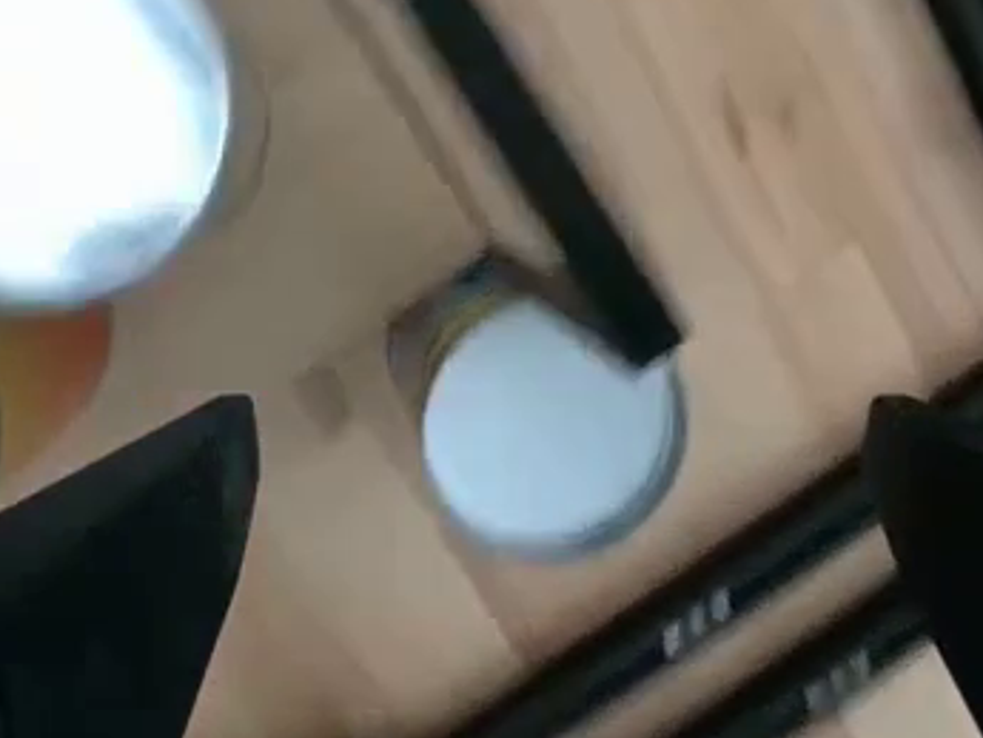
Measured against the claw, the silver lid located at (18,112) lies left.
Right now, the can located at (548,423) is twelve centimetres from the gripper tips.
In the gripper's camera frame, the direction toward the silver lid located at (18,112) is up.
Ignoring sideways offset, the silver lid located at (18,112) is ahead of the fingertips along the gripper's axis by six centimetres.
